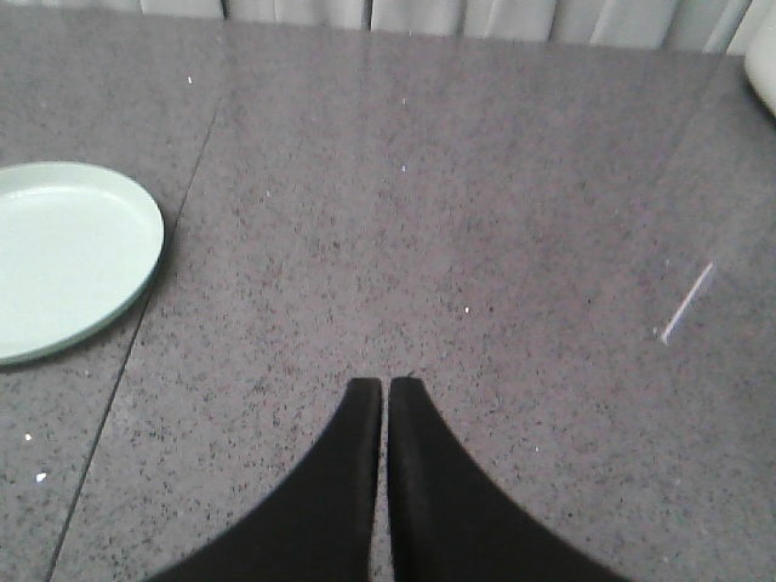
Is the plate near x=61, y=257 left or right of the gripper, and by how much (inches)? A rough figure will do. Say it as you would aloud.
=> nine inches left
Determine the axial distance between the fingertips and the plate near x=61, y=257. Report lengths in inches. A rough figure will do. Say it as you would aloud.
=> twelve inches
